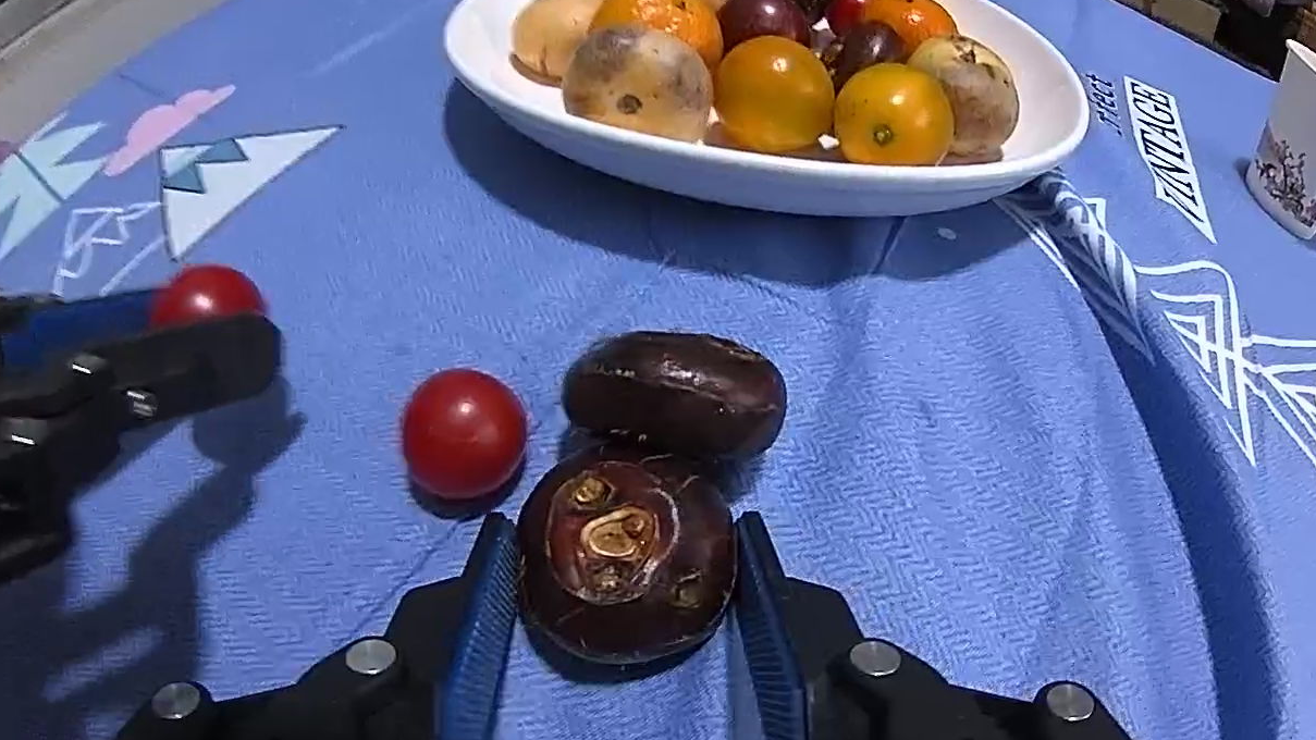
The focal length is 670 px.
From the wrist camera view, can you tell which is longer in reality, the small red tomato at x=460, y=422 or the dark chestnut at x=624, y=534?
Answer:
dark chestnut
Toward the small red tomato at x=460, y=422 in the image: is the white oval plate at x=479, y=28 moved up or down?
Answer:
down
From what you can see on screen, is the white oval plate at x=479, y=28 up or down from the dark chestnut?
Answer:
up
